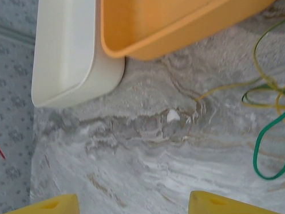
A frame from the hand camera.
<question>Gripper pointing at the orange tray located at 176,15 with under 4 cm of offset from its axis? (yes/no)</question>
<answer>No</answer>
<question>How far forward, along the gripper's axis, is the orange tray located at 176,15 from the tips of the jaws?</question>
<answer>About 28.7 cm along the axis.</answer>
